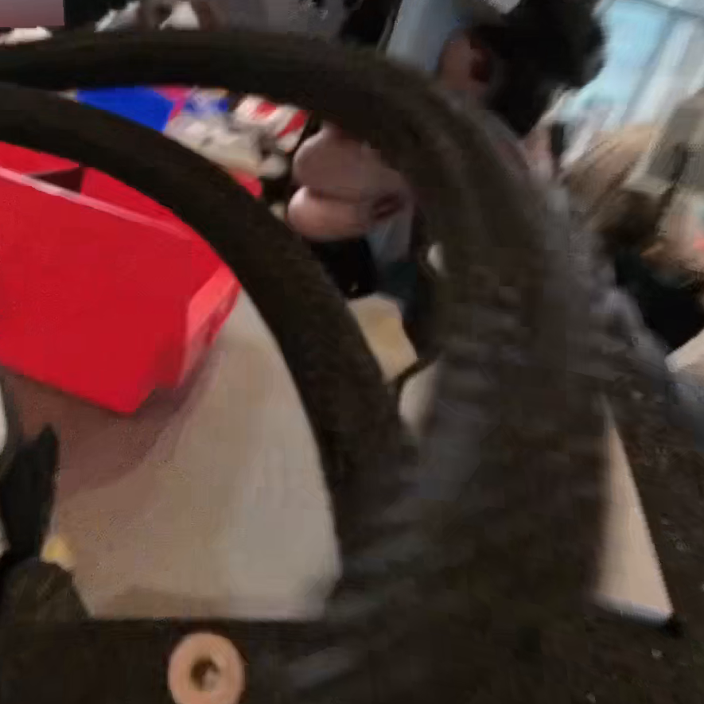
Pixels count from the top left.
Tell me the distance from the camera to the surface at 559,602. Give it in mm.
Answer: About 70 millimeters from the camera.
Tell me the distance from the camera to the red bin seen at 79,259. Give it in mm.
Answer: About 273 millimeters from the camera.
Tell me the distance from the camera to the surface at 8,126. Give it in mm.
Answer: About 71 millimeters from the camera.
Tell me the distance from the camera to the surface at 161,534. Give it in mm.
Answer: About 260 millimeters from the camera.
Tell me the distance from the camera to the surface at 13,653. Give it in mm.
Answer: About 51 millimeters from the camera.
